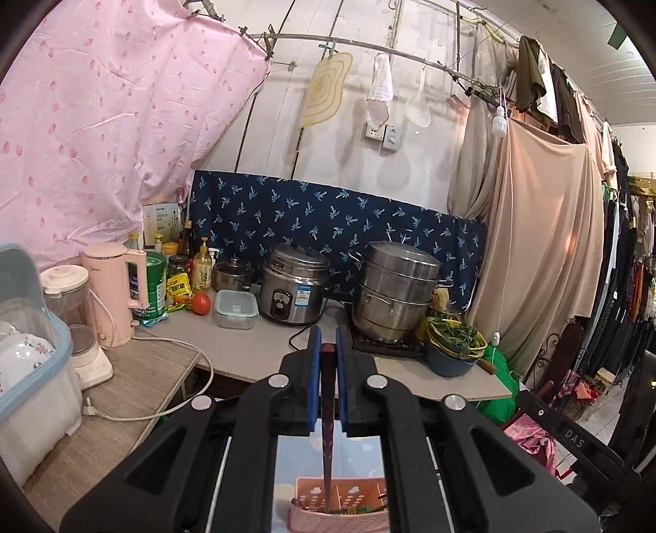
Prompt: Could you check if point (358, 204) is closer to the camera than 700 mm? Answer yes or no.
Response: no

Prompt: At what distance from the camera does point (361, 227) appear?
Response: 1088 mm

Prompt: Measured from the camera, is point (156, 272) farther than point (474, 279)? Answer yes or no.
Response: no

Prompt: In this picture, how far from the camera is point (481, 85)?
Response: 854 mm

Prompt: Quick check: how far is point (156, 272) from point (474, 279)?
Response: 1286 mm

Prompt: If I'm looking through this camera, how far away is point (141, 237)?
Response: 788 mm

Prompt: Between point (141, 237) and point (361, 227), what's the distance?
Response: 927 mm

